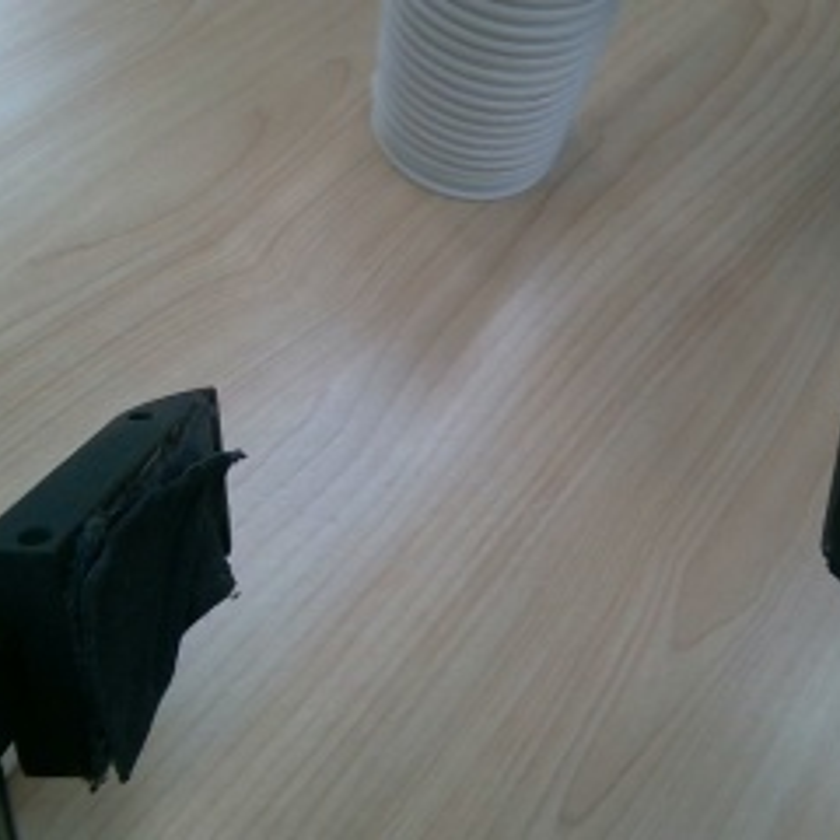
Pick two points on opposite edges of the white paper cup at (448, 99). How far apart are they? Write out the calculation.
Real size ≈ 6.8 cm
Edges: (376, 99), (579, 99)
Apparent size = 579 - 376 = 203 px
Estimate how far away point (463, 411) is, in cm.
24.0
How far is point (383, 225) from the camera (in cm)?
26.5
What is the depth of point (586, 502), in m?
0.235
